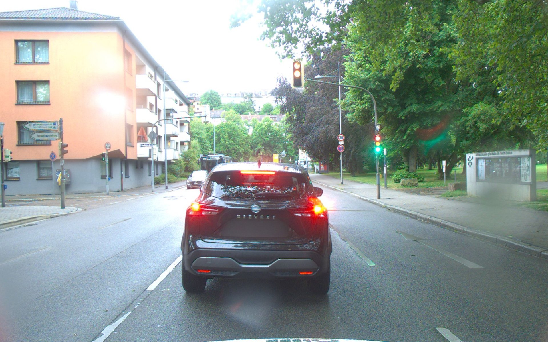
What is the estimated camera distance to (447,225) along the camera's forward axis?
13.1 metres

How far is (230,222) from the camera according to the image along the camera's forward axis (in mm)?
5122

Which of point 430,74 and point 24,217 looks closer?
point 24,217

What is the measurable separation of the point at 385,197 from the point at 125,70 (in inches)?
885

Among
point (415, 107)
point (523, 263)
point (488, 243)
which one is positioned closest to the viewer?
point (523, 263)

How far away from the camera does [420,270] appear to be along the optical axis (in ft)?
23.7

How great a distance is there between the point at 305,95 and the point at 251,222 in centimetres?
6194

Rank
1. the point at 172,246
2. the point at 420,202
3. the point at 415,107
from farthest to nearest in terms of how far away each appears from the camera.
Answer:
the point at 415,107, the point at 420,202, the point at 172,246

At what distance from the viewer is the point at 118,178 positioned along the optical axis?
3479 centimetres

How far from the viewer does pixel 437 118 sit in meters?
32.0

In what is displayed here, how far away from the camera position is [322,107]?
163ft

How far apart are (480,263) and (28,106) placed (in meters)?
33.4

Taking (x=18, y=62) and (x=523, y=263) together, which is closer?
(x=523, y=263)

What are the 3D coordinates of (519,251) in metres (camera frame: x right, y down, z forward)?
(4.65, 1.53, 8.91)

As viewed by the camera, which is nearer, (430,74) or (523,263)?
(523,263)

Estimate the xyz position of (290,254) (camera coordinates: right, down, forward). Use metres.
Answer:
(0.13, 0.90, 5.05)

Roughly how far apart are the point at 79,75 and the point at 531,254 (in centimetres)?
3202

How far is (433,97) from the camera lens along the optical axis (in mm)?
32437

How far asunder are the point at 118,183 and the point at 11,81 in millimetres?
10079

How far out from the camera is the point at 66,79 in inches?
1301

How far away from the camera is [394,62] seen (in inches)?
671

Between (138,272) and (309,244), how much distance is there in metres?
3.09

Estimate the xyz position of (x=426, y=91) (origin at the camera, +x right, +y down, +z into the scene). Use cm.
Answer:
(1071, -529, 3343)
